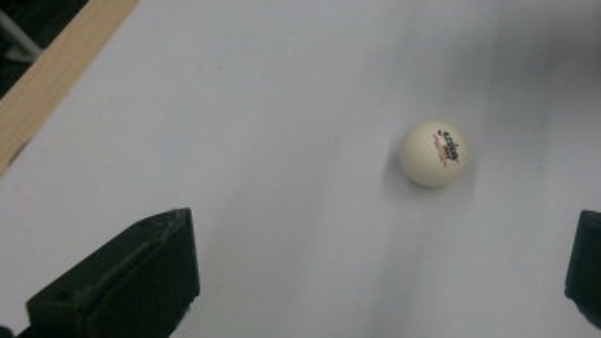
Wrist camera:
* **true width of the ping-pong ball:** 3.7 cm
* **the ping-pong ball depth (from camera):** 20.6 cm
